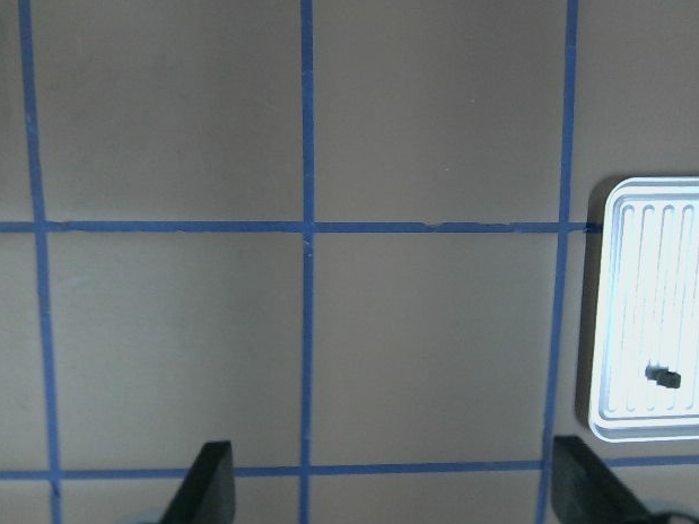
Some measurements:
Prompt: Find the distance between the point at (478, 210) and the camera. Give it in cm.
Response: 48.8 cm

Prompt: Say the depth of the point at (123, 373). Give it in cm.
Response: 49.3 cm

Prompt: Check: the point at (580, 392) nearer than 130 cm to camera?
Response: Yep

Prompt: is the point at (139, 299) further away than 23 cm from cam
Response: Yep

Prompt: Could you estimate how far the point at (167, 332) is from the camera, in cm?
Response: 48.9 cm

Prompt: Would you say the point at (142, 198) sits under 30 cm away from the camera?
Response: Nope

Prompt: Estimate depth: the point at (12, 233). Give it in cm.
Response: 46.9 cm

